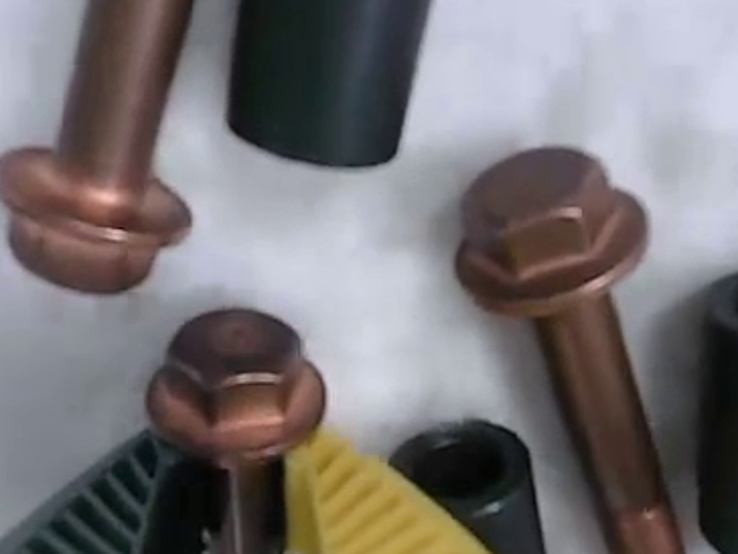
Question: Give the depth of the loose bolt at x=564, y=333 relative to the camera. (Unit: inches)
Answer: 4.3 in, roughly.

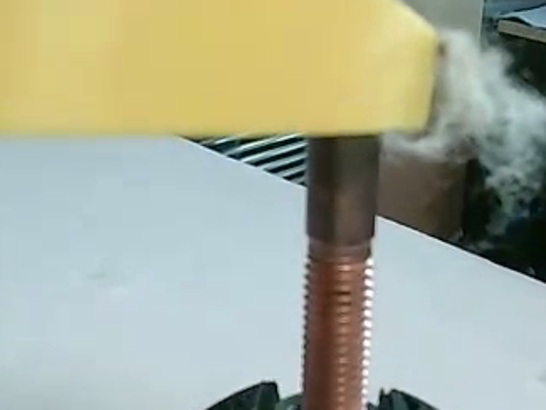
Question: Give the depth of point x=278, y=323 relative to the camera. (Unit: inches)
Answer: 16.0 in, roughly.

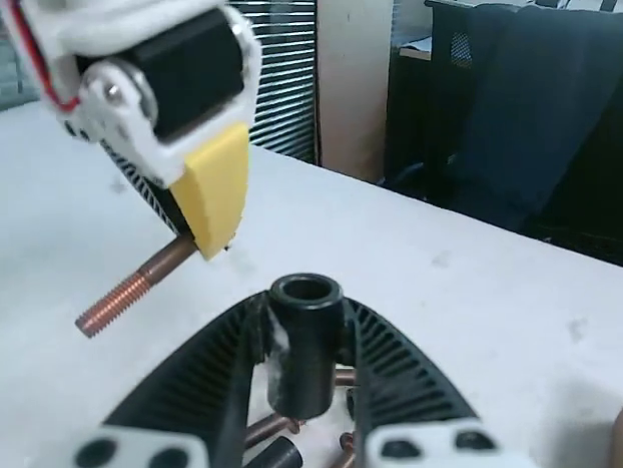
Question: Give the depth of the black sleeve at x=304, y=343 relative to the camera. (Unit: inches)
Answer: 4.6 in, roughly.

